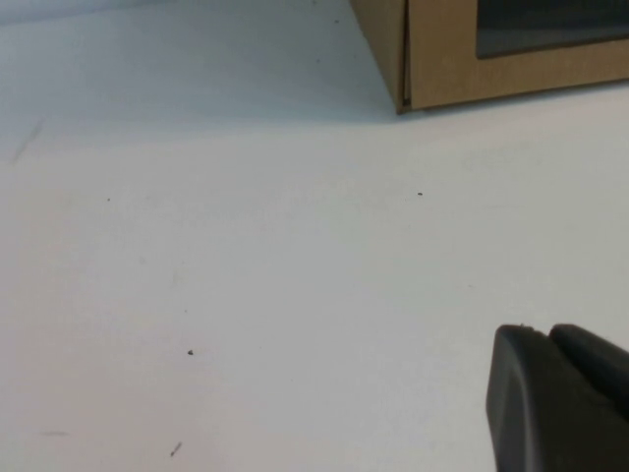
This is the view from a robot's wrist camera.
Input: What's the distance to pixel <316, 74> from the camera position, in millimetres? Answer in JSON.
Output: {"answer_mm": 511}
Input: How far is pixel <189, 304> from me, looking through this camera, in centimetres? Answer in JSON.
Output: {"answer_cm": 31.8}
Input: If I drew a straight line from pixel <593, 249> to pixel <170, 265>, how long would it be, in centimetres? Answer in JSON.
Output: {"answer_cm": 23.2}
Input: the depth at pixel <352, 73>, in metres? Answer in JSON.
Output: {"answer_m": 0.506}
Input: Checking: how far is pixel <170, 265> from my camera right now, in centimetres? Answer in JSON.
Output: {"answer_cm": 34.3}
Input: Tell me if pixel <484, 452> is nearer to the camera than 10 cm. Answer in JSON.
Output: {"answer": false}
